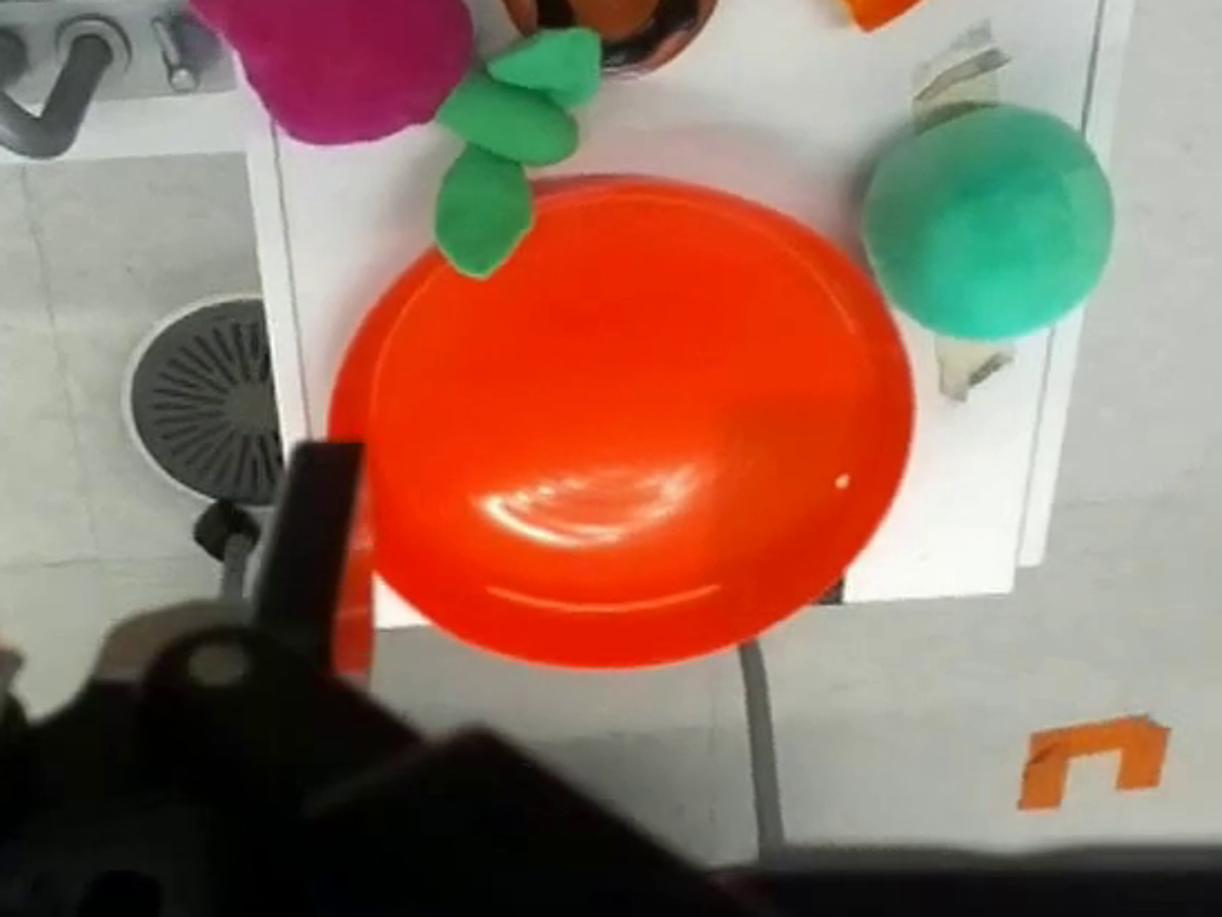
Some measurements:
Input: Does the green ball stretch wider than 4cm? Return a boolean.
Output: True
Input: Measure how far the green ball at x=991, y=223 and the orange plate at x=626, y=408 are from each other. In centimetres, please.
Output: ~13.9cm
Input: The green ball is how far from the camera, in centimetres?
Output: 44.4cm.
